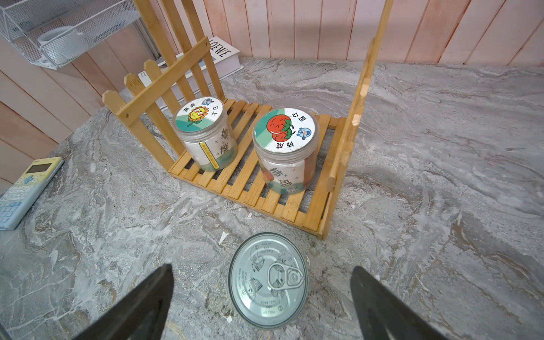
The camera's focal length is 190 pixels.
From the wrist camera's point of view, how high or low is the tomato jar seen at (286, 132) relative to the gripper's aim? Use a full sentence. In tool coordinates, the vertical delta from the gripper's pointing axis to the tomato jar seen at (286, 132) is 1.8 cm up.
Advance the TCP 30 cm along its approach direction: would it remain short of the tomato jar seen at (286, 132)? no
Which side would I find the tomato jar seen at (286, 132) on relative to my fingers, left or right? Use a full sentence. From the hand's current position, the tomato jar seen at (286, 132) is to the right.
